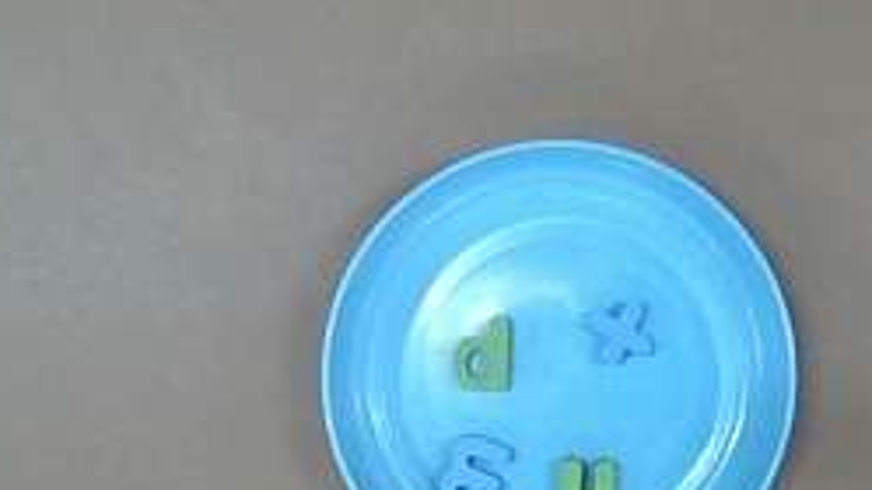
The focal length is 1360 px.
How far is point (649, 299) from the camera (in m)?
0.591
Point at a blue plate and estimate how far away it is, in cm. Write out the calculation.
Location: (558, 351)
Endpoints: (323, 376), (796, 376)
Apparent span = 796 - 323 = 473 px
True span ~ 20.0 cm
Depth = focal length * true span / apparent span = 1360 * 20.0 / 473 = 57.5 cm
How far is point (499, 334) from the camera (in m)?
0.587
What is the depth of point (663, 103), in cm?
59.0
